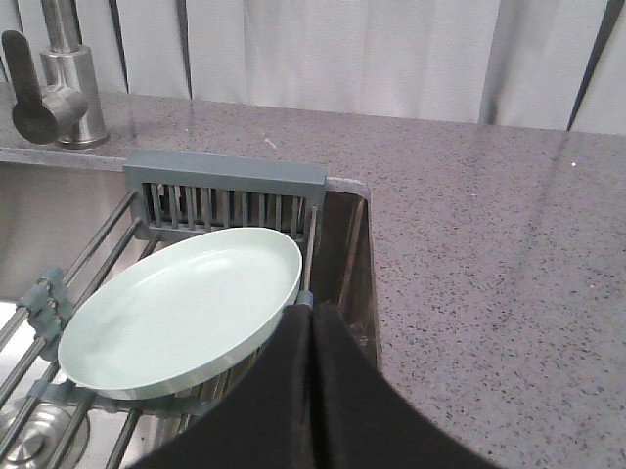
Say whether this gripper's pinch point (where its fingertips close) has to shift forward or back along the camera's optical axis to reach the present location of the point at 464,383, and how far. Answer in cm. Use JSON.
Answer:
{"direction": "forward", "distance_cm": 15.1}

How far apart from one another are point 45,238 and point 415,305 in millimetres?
420

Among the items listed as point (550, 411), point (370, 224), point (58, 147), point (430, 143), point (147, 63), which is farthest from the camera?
point (147, 63)

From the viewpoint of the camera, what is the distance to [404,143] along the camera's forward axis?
1.837ft

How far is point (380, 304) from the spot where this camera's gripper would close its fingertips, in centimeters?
21.3

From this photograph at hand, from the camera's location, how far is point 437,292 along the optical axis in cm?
33.8

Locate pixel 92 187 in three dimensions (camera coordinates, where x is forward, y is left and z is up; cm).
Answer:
(49.9, 22.9, 3.7)

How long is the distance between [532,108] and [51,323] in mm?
584

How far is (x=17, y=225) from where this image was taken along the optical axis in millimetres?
526

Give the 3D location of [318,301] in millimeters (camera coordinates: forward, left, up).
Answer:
(456, -5, -76)

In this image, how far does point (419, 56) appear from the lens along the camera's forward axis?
597 mm

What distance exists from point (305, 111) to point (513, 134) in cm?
26.2

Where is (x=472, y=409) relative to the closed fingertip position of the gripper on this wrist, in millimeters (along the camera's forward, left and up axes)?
(136, -85, -70)

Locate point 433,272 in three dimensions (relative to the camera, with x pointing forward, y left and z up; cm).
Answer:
(35.9, -9.0, -3.7)

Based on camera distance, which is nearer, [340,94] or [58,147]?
[58,147]

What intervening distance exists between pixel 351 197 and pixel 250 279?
0.14 m

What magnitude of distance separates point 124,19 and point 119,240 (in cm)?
29.7

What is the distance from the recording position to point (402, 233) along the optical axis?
0.40 m

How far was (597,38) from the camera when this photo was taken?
0.57 m

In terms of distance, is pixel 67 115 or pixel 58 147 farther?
pixel 58 147

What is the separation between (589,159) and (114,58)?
58.4 centimetres

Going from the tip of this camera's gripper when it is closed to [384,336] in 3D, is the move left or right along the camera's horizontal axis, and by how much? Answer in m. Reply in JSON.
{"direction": "right", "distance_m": 0.045}

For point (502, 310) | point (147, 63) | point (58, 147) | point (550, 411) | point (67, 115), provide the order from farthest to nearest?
1. point (147, 63)
2. point (58, 147)
3. point (67, 115)
4. point (502, 310)
5. point (550, 411)

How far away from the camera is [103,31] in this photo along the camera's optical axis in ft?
1.95

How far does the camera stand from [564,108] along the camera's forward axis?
605mm

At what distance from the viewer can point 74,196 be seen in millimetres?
505

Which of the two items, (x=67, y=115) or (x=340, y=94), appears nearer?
(x=67, y=115)
